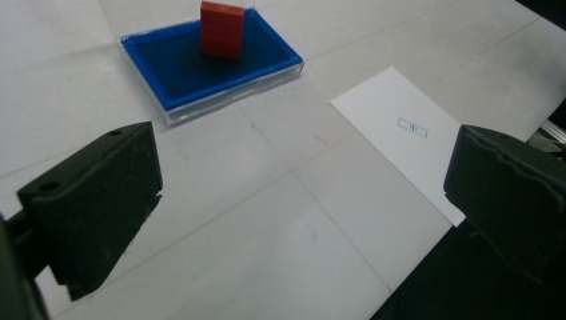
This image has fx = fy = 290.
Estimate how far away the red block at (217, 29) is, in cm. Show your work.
True span ~ 3.2 cm
Edge pixels: (200, 27), (241, 32)
Span in pixels = sqrt((241 - 200)**2 + (32 - 27)**2) = 41 px
Distance = focal length * true span / span in pixels = 290 * 3.2 / 41 = 22.6 cm
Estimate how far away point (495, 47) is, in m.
0.397
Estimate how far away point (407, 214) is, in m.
0.224
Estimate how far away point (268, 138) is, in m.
0.234
